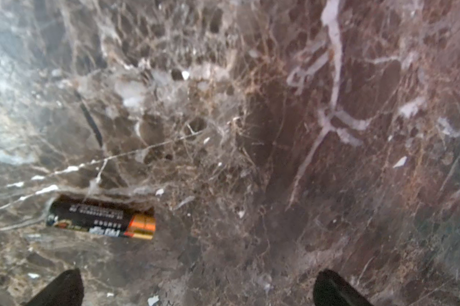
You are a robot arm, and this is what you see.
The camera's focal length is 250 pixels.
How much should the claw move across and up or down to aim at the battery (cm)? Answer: left 3.8 centimeters / up 1.1 centimeters
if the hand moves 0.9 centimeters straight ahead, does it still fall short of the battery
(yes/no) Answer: yes
